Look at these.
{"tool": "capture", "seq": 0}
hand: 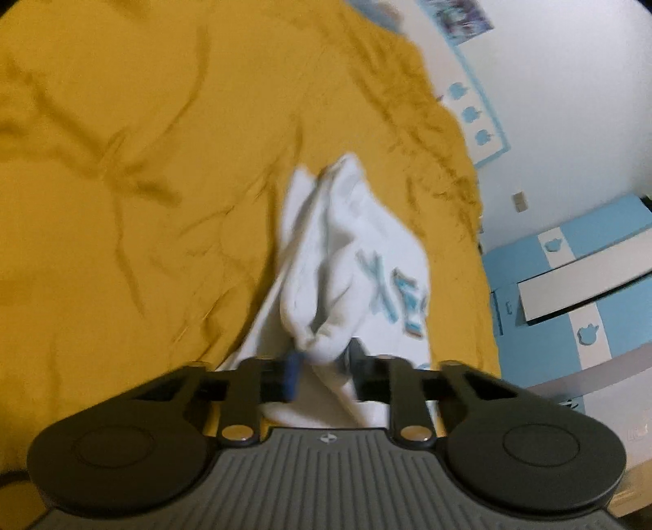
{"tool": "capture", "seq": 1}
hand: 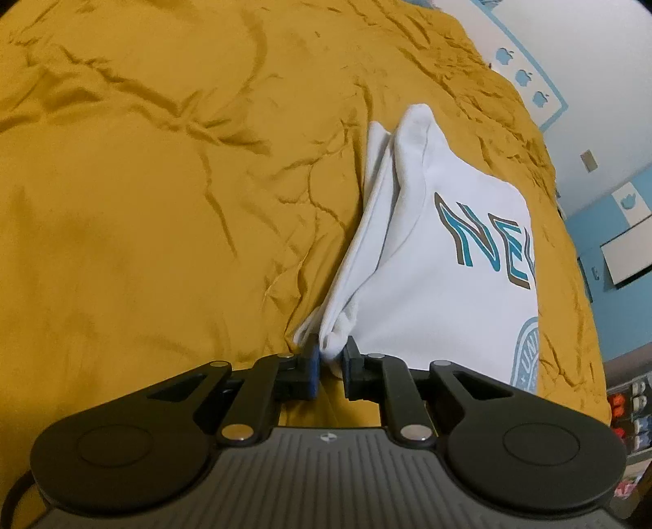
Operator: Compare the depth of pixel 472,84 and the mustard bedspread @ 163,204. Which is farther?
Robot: pixel 472,84
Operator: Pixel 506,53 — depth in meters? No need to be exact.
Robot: 1.17 metres
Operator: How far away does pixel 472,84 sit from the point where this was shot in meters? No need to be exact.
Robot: 0.97 metres
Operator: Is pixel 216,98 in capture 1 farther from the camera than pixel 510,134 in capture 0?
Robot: nope
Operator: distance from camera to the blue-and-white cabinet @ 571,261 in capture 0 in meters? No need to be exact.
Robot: 1.65 metres
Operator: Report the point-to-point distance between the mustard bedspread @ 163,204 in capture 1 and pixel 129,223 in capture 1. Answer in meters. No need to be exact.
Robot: 0.02 metres
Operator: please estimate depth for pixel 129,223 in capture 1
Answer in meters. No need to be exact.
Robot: 0.11 metres
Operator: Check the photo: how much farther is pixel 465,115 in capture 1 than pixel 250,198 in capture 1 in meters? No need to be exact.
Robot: 0.55 metres
